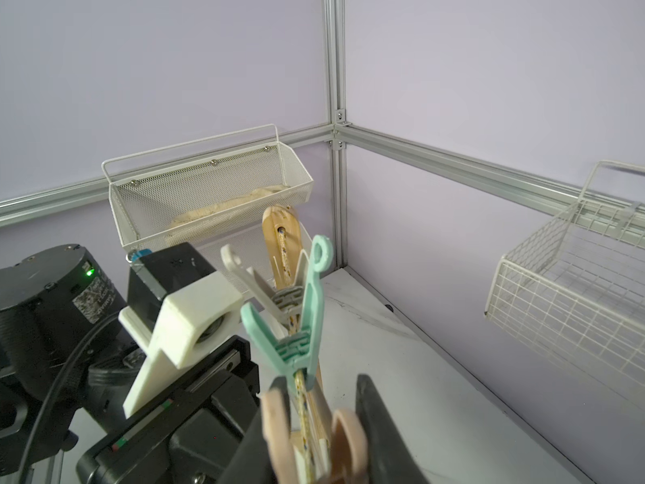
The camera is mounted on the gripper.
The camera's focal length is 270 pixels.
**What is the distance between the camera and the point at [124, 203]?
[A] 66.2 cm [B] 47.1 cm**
[B]

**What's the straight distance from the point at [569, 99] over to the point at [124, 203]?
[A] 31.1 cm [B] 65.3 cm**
[B]

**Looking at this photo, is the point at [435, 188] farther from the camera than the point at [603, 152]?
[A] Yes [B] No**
[A]

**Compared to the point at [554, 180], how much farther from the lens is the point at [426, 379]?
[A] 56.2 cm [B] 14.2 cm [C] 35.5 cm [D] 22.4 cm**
[D]

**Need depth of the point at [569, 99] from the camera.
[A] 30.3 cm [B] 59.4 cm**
[A]

